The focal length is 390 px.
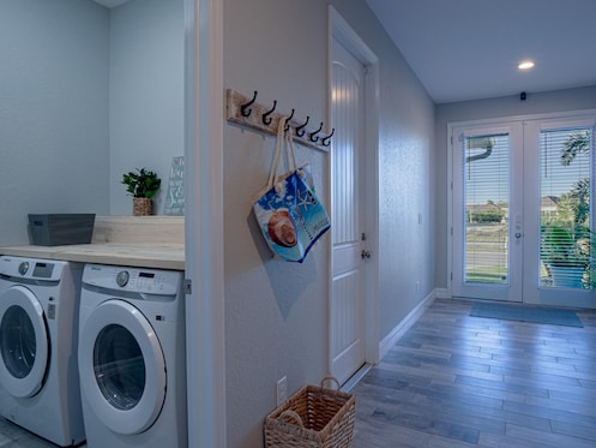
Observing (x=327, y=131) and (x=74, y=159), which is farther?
(x=74, y=159)

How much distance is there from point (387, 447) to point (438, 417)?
43 centimetres

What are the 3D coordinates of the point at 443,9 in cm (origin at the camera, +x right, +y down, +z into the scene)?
(106, -157, 279)

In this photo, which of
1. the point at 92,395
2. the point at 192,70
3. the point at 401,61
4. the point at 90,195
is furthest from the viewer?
the point at 401,61

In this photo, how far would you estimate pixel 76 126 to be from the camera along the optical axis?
2678 millimetres

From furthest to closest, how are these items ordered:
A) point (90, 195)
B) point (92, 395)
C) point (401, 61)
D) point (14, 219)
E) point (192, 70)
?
point (401, 61), point (90, 195), point (14, 219), point (92, 395), point (192, 70)

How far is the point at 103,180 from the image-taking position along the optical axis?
287cm

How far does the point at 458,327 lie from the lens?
383cm

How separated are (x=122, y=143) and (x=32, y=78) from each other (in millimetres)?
635

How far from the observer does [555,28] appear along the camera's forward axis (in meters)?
3.05

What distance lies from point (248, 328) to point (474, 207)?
4.32 m

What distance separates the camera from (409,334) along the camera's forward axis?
3614mm

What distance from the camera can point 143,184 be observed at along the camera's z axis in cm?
261

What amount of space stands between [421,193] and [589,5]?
2202 mm

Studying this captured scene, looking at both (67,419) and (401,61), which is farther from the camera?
(401,61)

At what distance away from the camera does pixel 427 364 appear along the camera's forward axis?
9.44 ft

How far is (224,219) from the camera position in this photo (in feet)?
4.63

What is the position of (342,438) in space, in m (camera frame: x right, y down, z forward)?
(0.19, 0.90, 1.64)

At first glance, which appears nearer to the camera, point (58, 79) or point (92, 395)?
point (92, 395)

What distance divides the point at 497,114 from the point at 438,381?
11.9 feet

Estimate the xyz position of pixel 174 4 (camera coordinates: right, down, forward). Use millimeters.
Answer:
(-816, -1454, 2579)

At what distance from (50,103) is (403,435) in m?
2.87

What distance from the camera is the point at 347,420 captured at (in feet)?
5.50
